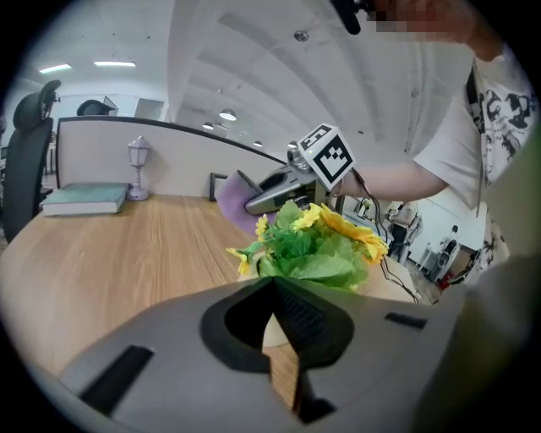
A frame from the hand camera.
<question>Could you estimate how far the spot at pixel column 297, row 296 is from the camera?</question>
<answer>7.4 centimeters</answer>
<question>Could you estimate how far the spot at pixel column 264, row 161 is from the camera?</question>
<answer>60.8 centimeters</answer>
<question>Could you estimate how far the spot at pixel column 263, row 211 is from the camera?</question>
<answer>21.6 centimeters</answer>
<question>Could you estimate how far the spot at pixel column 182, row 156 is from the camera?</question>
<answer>37.5 centimeters</answer>
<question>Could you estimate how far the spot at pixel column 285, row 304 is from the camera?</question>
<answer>8.7 centimeters</answer>
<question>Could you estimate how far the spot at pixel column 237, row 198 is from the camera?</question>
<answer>21.1 centimeters</answer>
